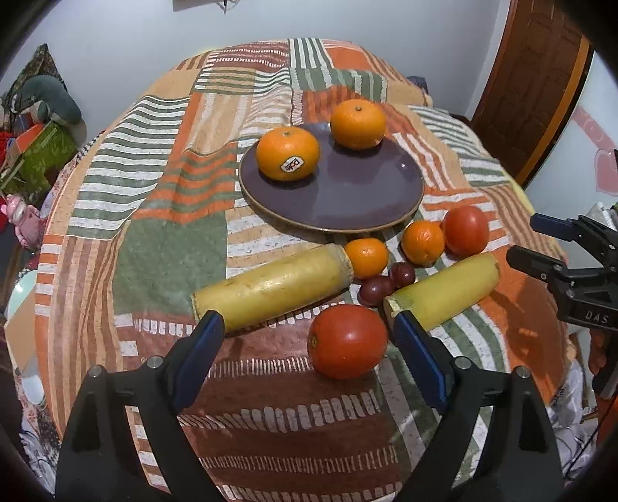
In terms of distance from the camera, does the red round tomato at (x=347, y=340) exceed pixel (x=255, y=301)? No
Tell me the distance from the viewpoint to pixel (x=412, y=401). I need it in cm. About 11.2 cm
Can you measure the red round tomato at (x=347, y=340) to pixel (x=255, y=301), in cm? About 5.9 cm
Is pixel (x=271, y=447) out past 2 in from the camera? Yes
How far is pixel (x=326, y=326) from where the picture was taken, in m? About 0.123 m
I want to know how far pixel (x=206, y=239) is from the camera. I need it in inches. About 7.7 in
